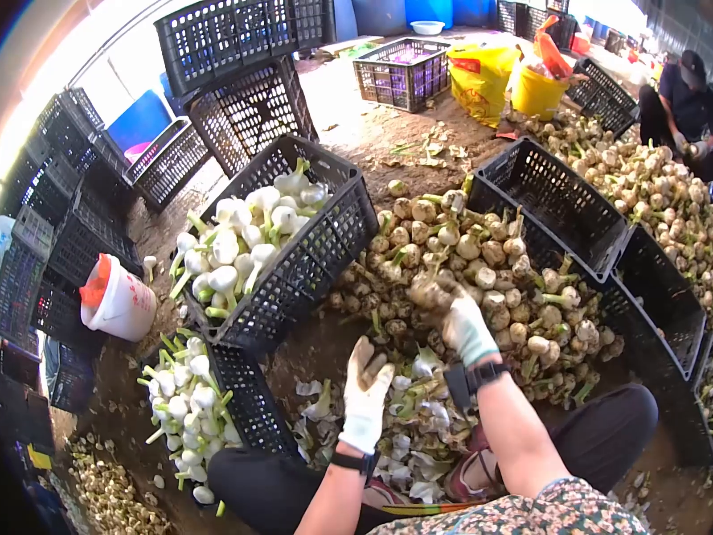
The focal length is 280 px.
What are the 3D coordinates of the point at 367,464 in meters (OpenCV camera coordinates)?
(0.007, 0.278, 0.317)

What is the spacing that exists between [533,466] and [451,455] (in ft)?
1.20

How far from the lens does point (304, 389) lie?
70.9 cm

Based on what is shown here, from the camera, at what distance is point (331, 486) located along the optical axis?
11.30 inches

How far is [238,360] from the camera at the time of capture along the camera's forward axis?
651mm

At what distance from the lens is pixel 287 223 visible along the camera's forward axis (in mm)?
548

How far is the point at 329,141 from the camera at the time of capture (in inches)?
37.70

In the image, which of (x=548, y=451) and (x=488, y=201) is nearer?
(x=548, y=451)

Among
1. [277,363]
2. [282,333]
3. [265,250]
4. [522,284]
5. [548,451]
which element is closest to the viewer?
[548,451]

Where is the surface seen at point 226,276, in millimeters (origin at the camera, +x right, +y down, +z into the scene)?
(-255, 14, 494)

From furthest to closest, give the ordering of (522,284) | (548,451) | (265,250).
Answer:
(522,284), (265,250), (548,451)

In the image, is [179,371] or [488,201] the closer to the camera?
[179,371]

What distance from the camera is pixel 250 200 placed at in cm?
58.5

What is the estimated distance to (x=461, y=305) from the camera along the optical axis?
0.44m

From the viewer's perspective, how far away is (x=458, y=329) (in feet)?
1.38

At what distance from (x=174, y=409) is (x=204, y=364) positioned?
5.53 inches

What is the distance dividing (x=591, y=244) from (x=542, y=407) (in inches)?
22.16

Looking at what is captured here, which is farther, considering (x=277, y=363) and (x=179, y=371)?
(x=277, y=363)

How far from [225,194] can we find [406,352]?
1.972ft

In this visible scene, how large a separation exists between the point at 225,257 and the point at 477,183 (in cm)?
62.7

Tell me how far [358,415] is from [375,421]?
0.085ft

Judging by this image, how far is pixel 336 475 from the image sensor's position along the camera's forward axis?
29.8 cm

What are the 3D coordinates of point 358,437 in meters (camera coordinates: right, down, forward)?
(-0.004, 0.240, 0.337)
